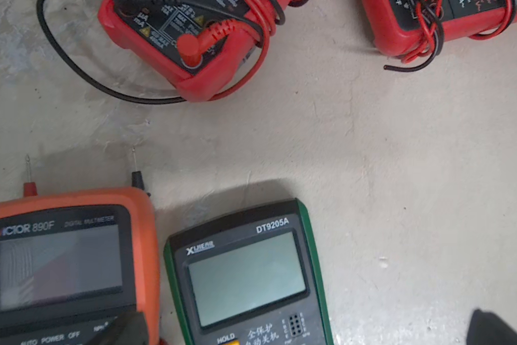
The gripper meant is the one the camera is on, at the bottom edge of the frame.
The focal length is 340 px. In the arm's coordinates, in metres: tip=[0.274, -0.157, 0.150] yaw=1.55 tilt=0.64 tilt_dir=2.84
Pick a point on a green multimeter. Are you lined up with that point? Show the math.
Green multimeter: at (241, 264)
Going straight down, the gripper lands at: (271, 257)
Offset right in the picture ≈ -0.017 m
Offset up in the picture ≈ -0.003 m
Picture right, in the arm's axes = (cos(yaw), sin(yaw)) = (cos(1.55), sin(1.55)) = (0.021, 1.000)
Picture up, in the arm's axes = (-sin(yaw), cos(yaw)) = (-1.000, 0.021)
Move = offset right · picture right + offset up · picture up = -0.017 · (0.021, 1.000) + (-0.003) · (-1.000, 0.021) = (0.003, -0.017) m
Goal = tip + move = (0.274, -0.157) + (0.003, -0.017) = (0.277, -0.174) m
Distance to move = √(0.003² + (-0.017)²) = 0.017 m
Lined up (within 0.02 m)? 0.017 < 0.02, so yes
